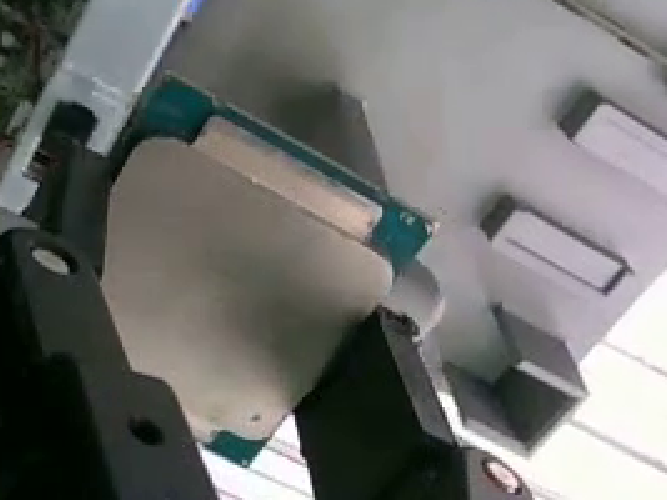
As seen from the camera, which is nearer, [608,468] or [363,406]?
[363,406]

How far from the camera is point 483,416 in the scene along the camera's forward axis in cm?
41.1

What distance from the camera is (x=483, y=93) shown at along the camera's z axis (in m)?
0.377

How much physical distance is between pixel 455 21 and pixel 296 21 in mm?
56

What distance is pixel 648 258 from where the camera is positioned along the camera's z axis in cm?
41.5

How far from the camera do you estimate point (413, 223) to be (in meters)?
0.144

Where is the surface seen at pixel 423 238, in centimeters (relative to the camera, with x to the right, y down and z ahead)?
(1.2, -0.1, 14.6)

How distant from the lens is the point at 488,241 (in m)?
0.393

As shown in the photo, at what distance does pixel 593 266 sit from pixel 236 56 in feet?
0.524

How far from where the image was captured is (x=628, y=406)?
0.459m

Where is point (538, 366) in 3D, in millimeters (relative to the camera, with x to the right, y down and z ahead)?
(76, 45, 390)

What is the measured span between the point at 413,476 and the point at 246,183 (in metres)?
0.044

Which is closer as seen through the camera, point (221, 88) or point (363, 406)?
point (363, 406)

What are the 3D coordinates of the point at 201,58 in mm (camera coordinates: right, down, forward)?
(-48, -69, 358)

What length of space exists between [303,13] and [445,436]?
0.252m

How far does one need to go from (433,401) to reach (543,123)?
10.43 inches

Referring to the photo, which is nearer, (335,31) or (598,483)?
(335,31)

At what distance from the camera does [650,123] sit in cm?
38.9

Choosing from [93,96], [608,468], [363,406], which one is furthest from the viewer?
[608,468]

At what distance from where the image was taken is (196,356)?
14.7 centimetres

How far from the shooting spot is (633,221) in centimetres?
40.6

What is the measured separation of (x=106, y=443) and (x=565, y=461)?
42.0cm

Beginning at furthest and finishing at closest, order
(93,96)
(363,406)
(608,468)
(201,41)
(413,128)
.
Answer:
(608,468)
(413,128)
(201,41)
(93,96)
(363,406)
